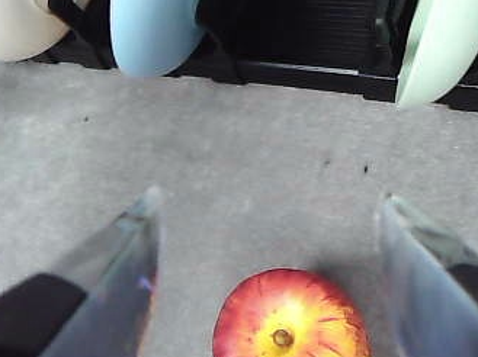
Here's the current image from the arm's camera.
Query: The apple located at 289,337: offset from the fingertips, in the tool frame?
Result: 9 millimeters to the right, then 139 millimeters down, then 118 millimeters forward.
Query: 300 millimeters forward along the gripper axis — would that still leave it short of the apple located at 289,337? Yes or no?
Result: No.
